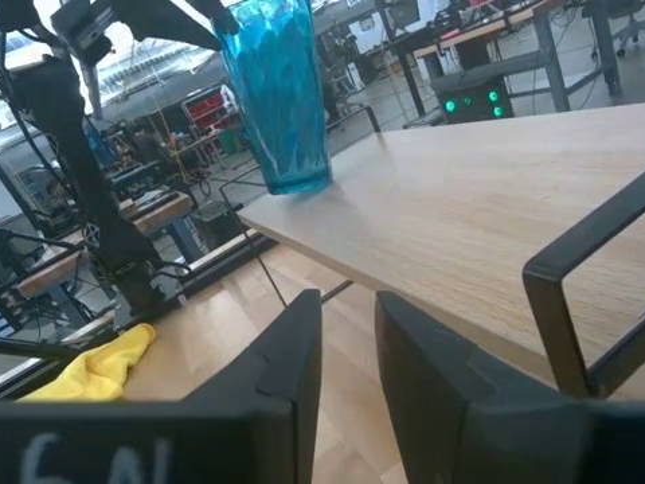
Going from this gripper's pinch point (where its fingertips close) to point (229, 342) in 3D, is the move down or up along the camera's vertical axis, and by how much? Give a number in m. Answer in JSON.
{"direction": "down", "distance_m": 0.107}

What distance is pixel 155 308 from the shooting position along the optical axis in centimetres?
72.5

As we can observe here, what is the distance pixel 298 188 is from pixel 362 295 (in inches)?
6.27

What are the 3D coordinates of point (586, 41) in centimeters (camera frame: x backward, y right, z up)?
(-263.5, 158.5, 120.7)

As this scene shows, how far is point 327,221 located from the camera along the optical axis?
318 mm

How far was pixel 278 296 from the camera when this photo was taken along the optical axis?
0.60 meters

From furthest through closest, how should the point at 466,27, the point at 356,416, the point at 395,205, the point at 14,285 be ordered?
the point at 466,27, the point at 14,285, the point at 356,416, the point at 395,205

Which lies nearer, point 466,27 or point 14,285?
point 14,285

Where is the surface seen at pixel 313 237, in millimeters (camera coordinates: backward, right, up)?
(-300, -6, 3)

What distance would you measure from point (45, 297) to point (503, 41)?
8.844ft

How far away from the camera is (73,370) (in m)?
0.57

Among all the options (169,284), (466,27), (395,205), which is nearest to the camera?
(395,205)

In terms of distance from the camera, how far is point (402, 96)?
3041 mm

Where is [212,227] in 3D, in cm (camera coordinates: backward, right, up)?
(-270.4, -67.8, 8.8)

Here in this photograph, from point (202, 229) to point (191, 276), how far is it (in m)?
1.95

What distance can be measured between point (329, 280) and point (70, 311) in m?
1.73

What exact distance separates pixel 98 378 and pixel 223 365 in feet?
0.63

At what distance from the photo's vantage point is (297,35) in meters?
0.38

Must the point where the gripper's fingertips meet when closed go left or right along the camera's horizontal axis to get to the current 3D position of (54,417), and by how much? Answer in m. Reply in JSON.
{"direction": "left", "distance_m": 0.029}

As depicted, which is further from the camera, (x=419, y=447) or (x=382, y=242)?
(x=382, y=242)

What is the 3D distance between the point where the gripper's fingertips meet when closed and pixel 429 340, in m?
0.03

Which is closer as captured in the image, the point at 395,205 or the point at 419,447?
the point at 419,447

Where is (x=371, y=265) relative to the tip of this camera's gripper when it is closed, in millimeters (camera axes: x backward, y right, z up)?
(-113, 16, 6)

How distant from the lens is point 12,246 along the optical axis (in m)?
1.93

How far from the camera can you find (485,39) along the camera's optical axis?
2.51 m

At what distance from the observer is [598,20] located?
8.433 feet

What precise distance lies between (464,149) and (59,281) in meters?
2.02
